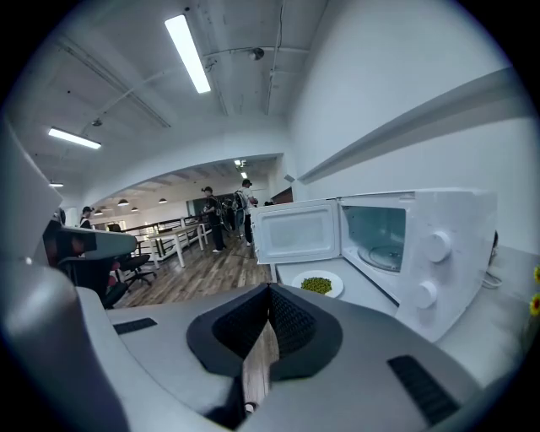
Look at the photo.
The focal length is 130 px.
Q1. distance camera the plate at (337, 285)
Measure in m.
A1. 0.32 m

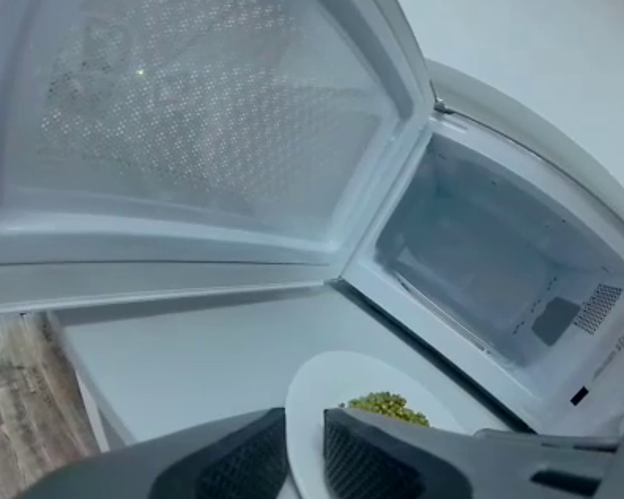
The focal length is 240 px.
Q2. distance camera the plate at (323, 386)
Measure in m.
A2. 0.13 m

